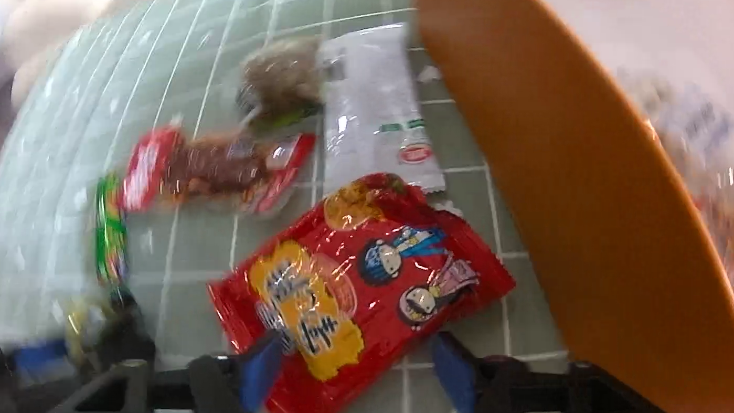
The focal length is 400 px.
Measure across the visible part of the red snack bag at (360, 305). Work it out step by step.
Real size: about 7.0 cm
Opposite edges: (298, 220), (399, 358)
Apparent size = sqrt((399 - 298)^2 + (358 - 220)^2) = 171 px
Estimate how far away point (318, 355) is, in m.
0.150
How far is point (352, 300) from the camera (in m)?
0.147
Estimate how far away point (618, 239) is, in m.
0.091
